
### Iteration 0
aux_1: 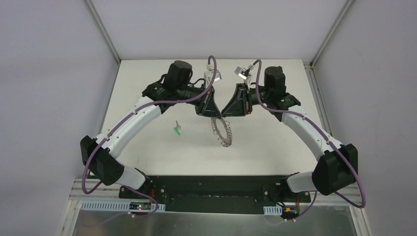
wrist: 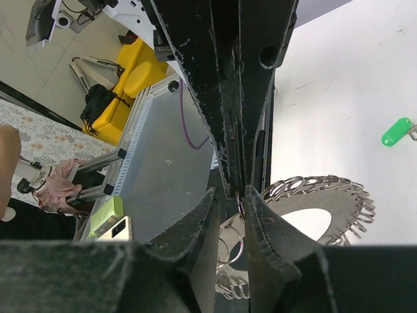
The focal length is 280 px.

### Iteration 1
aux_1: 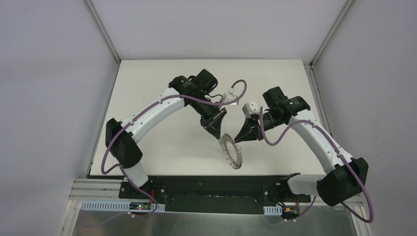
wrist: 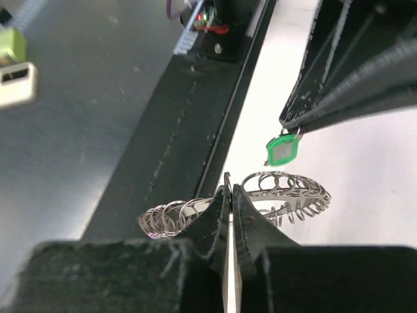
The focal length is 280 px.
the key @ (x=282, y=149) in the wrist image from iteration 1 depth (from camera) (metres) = 0.2
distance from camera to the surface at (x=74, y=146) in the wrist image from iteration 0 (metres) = 2.5
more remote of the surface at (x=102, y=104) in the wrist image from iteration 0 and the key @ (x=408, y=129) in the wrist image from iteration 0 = surface at (x=102, y=104) in the wrist image from iteration 0
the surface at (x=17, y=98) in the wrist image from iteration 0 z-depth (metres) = 2.4
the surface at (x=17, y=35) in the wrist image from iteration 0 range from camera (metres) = 2.4
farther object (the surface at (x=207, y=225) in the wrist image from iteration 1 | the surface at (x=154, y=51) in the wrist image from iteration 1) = surface at (x=154, y=51) in the wrist image from iteration 1
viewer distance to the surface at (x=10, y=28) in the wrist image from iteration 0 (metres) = 2.4
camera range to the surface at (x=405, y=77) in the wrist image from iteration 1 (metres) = 0.1
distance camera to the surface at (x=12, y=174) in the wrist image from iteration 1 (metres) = 0.5
